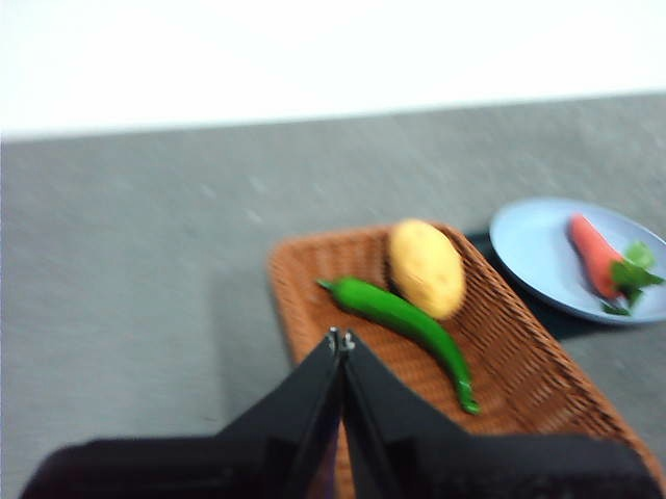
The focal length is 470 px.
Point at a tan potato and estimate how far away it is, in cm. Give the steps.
Location: (427, 264)
Endpoints: (397, 224), (454, 311)
Size in the image = √((454 - 397)² + (311 - 224)²) = 104 px
True size ≈ 9.6 cm
Distance = focal length × true size / size in the image = 470 × 9.6 / 104 = 43.4 cm
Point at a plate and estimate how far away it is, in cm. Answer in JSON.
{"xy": [533, 244], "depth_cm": 55.8}
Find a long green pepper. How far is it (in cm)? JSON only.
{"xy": [361, 298], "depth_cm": 42.7}
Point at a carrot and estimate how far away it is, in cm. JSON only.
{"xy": [597, 254], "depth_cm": 50.5}
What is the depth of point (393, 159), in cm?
72.1
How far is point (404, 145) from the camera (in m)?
0.760
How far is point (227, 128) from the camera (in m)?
0.767
